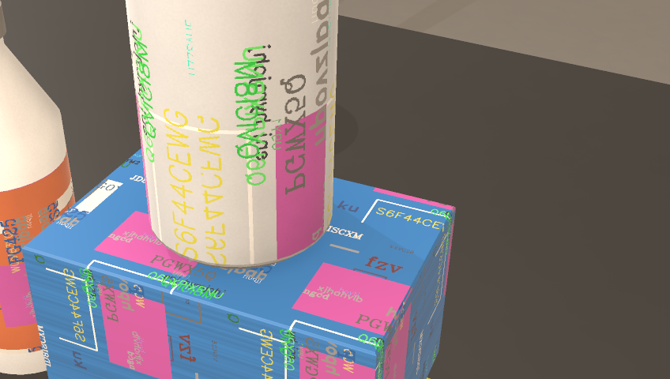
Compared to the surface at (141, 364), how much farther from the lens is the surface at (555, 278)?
It's 0.233 meters farther away.
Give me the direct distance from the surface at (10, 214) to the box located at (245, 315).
Best guess: 0.184 meters.
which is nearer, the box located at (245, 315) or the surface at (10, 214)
The box located at (245, 315) is closer.
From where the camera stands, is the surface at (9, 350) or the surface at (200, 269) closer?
Looks like the surface at (200, 269).
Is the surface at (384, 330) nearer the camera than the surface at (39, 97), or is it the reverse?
The surface at (384, 330) sits closer.
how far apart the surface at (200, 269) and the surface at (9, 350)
Estimated: 0.209 meters.
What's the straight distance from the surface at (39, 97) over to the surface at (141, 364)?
About 0.161 meters apart.
